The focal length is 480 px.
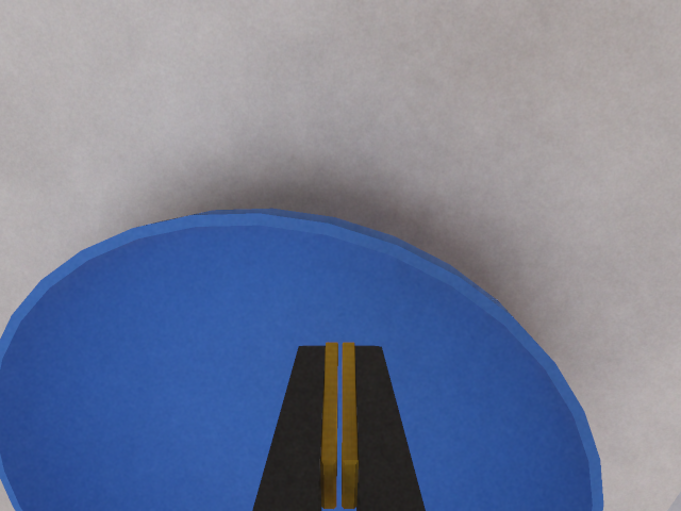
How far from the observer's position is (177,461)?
0.213 metres

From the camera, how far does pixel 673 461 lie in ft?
0.636

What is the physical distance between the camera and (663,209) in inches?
6.19

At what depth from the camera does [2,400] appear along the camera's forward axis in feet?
0.510

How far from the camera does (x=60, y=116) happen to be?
0.572ft

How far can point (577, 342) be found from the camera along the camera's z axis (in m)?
0.180

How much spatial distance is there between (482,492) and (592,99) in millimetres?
146

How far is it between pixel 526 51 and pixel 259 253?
106 mm

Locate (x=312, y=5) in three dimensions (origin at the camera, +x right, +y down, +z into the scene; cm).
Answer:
(-0.9, -7.7, 14.9)

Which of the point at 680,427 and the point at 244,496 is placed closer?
the point at 680,427

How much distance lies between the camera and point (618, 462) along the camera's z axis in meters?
0.198

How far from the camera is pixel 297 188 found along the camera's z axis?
0.172m

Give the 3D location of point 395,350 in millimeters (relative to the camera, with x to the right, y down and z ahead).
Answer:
(21, 37, 187)

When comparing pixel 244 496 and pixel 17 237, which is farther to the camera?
pixel 244 496

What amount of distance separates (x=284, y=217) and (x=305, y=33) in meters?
0.071

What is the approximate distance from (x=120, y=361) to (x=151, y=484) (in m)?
0.061
